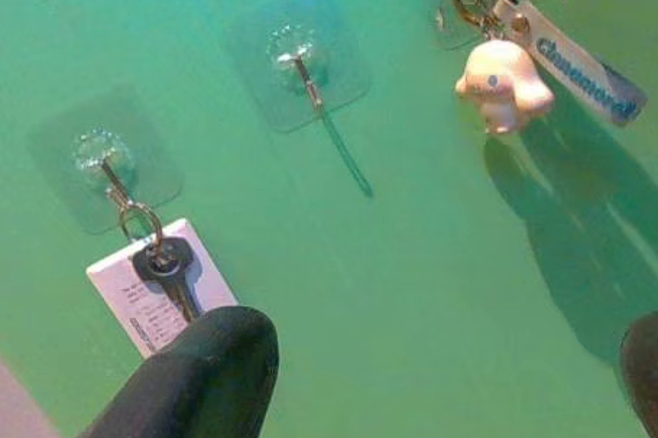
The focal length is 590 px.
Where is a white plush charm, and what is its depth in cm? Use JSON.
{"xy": [499, 81], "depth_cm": 25.9}
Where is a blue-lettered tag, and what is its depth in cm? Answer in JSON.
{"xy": [570, 67], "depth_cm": 26.8}
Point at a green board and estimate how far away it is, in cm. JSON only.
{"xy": [451, 304], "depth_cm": 33.9}
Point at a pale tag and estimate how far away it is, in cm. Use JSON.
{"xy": [146, 312], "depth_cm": 29.4}
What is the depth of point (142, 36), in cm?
26.3
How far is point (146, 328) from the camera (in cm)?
29.7
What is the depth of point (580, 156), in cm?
32.3
